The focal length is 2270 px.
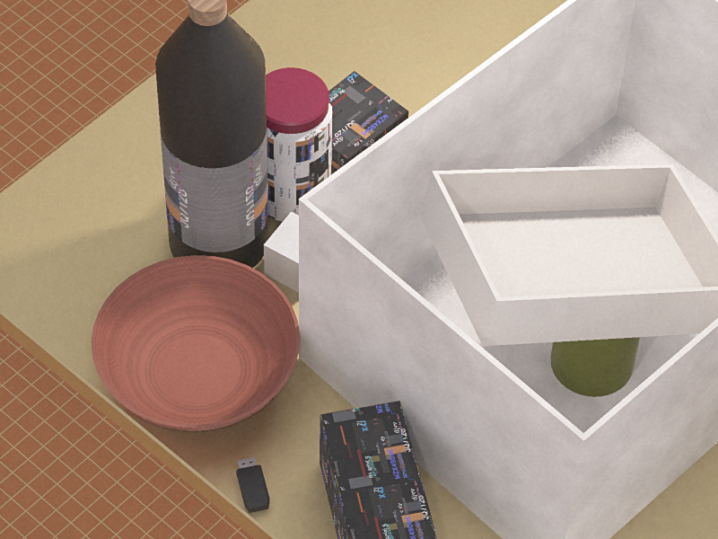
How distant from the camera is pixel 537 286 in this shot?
181.5cm

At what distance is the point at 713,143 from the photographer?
200.6cm

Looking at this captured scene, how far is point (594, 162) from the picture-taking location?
2063 mm

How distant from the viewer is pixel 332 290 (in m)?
1.806

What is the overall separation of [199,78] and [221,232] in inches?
7.31

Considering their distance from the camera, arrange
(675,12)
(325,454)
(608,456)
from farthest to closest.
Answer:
(675,12) → (325,454) → (608,456)

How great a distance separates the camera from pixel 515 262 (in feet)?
6.013

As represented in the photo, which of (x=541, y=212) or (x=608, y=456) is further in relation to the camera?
(x=541, y=212)

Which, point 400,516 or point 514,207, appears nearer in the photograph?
point 400,516

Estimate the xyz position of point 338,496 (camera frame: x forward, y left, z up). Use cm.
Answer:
(177.7, 1.6, -17.7)

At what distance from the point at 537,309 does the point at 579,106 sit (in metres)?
0.339

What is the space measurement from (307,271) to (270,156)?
0.528 ft

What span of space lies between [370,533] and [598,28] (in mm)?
497

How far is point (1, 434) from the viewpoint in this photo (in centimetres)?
280.6

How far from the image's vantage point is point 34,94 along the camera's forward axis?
312.9 cm

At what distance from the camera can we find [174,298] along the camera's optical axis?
194.3 cm

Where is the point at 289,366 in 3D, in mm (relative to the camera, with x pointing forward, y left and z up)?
(1876, 57, -80)
